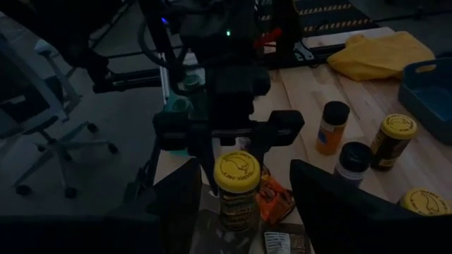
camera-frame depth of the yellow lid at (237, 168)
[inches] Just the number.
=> 9.5
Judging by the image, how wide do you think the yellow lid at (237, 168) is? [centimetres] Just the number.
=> 4.7
